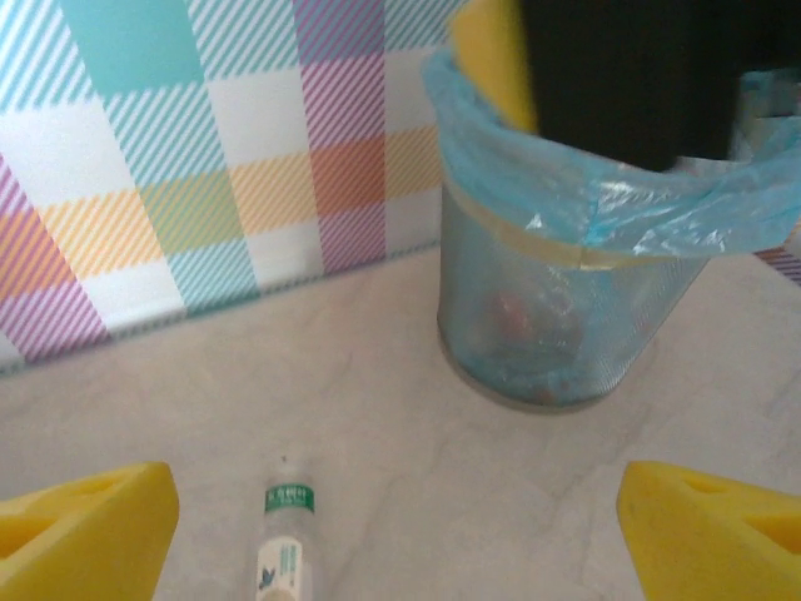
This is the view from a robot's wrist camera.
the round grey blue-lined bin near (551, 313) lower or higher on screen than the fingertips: Higher
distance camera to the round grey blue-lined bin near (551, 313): 0.387 m
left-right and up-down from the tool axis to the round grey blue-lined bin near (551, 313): Right 0.124 m, down 0.105 m
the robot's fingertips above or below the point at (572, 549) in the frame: Above
